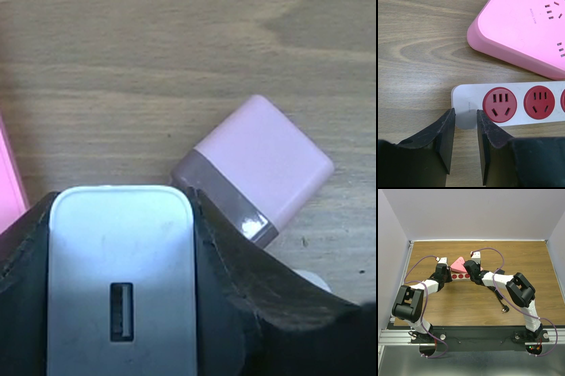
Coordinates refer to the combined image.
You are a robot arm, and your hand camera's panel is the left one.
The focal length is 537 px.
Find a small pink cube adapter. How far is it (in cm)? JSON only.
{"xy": [254, 162], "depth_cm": 17.2}
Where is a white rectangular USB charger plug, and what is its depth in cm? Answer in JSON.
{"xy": [121, 349], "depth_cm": 10.8}
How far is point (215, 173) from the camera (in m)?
0.17
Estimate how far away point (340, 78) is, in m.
0.20
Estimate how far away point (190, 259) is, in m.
0.12
